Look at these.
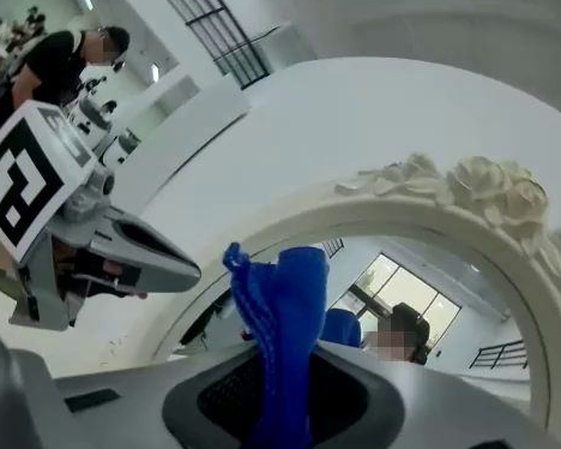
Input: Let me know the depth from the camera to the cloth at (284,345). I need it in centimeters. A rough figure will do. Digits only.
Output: 7
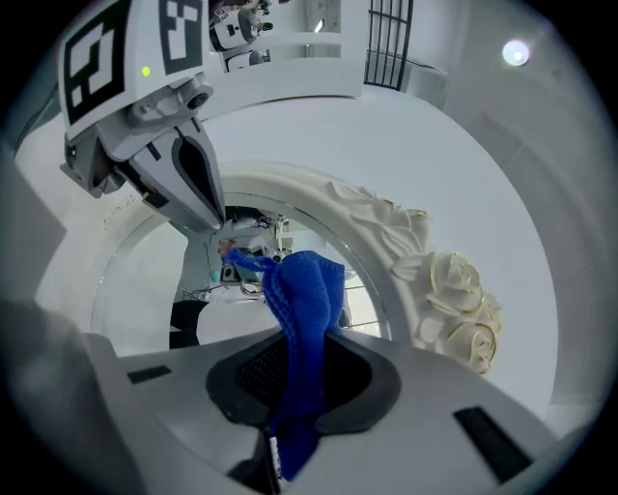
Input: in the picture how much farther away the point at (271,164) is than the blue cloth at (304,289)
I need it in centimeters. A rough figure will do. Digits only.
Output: 9
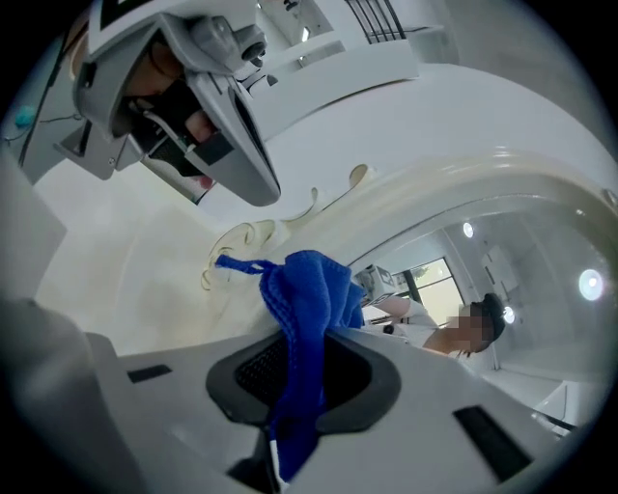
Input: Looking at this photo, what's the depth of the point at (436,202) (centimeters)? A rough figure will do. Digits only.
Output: 10
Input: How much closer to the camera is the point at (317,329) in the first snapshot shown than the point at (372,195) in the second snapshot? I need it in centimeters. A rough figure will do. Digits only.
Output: 5
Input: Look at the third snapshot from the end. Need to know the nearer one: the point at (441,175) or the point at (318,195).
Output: point at (441,175)
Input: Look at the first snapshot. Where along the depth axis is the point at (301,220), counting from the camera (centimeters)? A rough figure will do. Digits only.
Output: 22
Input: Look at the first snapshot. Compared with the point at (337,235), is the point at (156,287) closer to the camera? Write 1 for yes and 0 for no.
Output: 1
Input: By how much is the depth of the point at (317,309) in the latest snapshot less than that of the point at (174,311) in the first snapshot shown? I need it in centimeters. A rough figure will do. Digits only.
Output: 15
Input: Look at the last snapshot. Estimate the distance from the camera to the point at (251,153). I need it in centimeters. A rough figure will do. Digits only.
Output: 8
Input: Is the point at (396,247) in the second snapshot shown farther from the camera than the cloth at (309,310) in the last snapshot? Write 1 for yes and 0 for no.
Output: 1
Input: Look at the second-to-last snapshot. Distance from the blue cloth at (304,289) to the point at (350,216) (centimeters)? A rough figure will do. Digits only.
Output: 8
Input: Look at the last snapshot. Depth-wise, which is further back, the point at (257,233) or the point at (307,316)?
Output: point at (257,233)
